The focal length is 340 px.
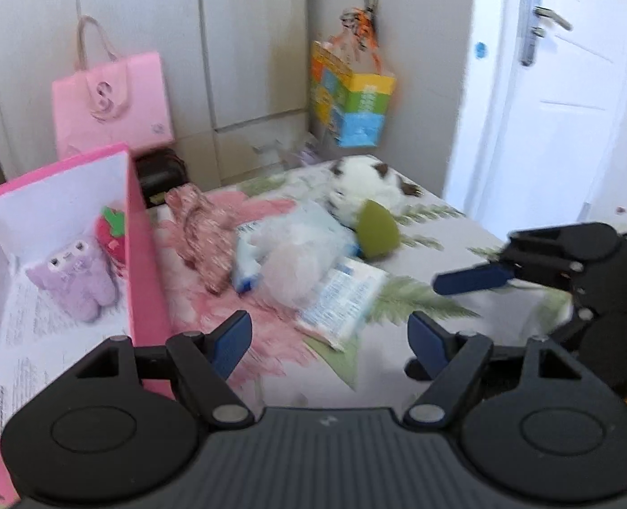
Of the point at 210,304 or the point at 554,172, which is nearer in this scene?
the point at 210,304

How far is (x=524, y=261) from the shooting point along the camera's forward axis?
0.602 feet

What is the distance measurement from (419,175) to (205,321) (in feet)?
2.044

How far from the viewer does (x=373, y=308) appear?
27.3 cm

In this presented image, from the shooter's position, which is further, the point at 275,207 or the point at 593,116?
the point at 593,116

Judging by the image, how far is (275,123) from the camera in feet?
3.562

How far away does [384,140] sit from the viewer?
31.62 inches

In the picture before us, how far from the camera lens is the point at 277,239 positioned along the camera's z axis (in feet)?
0.813

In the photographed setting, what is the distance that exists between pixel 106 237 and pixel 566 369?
0.348 m

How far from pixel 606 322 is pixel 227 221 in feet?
0.927

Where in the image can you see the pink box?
(143, 249)

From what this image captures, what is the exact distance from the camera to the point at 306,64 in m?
1.006

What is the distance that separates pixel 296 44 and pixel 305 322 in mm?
1015

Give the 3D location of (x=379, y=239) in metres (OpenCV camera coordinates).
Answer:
(0.059, -0.014, 0.297)

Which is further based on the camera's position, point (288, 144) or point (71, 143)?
point (288, 144)

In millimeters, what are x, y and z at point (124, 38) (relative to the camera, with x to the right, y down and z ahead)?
(-518, -571, 654)

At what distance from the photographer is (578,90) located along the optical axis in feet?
2.106

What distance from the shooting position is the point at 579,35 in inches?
20.40
